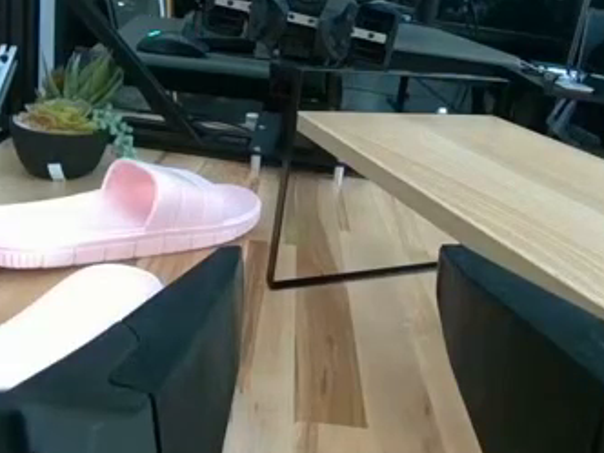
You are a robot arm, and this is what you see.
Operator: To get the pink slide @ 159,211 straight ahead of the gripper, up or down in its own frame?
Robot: The gripper should go down.
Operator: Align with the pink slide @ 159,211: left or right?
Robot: For the pink slide @ 159,211, it's left.
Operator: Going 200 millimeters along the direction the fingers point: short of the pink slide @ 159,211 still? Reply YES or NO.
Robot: YES
